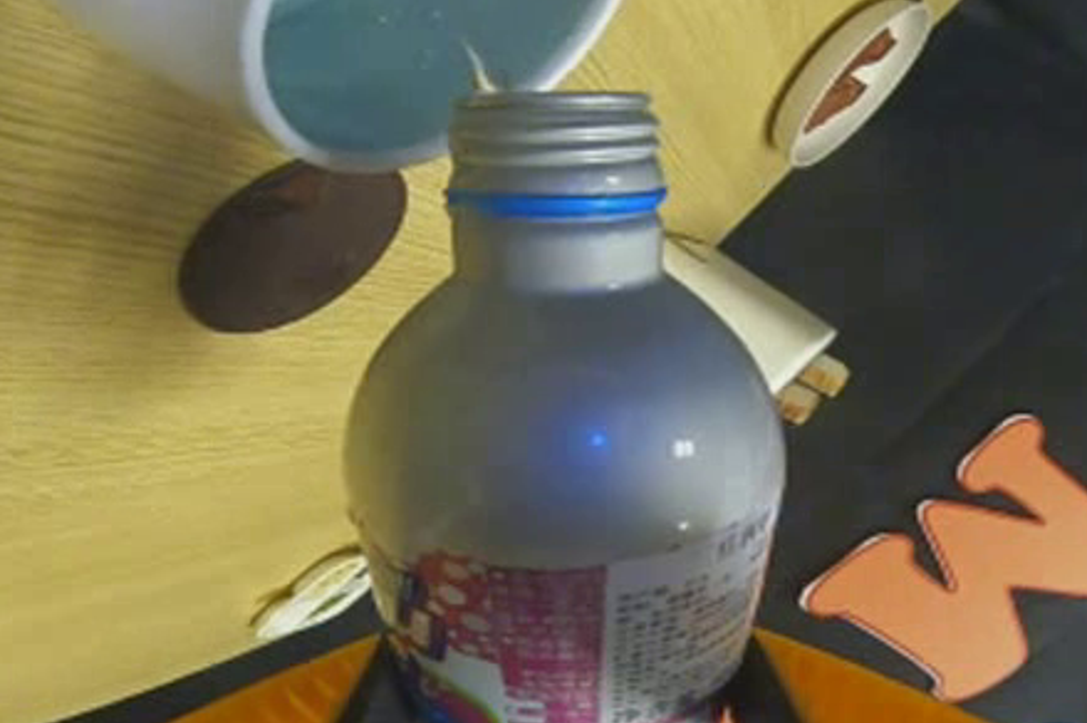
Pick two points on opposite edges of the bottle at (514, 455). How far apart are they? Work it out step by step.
Actual span ≈ 6.4 cm
Endpoints: (346, 422), (779, 508)
Apparent span = √((779 - 346)² + (508 - 422)²) = 441 px
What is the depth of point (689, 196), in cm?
54.2
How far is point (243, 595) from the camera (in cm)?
44.5
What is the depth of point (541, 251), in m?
0.10
